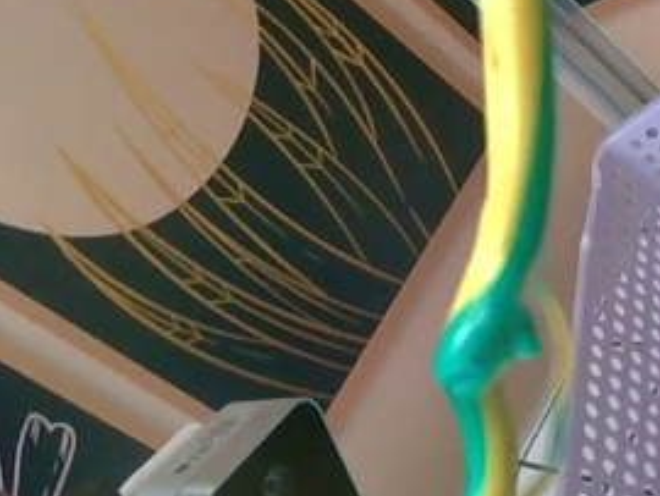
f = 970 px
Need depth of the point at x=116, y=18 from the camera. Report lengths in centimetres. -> 67.7 cm
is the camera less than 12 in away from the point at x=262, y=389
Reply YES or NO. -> NO
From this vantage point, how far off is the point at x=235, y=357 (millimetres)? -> 688 mm
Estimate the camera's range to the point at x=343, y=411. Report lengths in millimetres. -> 711 mm
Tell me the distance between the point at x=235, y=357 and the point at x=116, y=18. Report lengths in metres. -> 0.240 m
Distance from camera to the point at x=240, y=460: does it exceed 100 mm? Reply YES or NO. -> YES
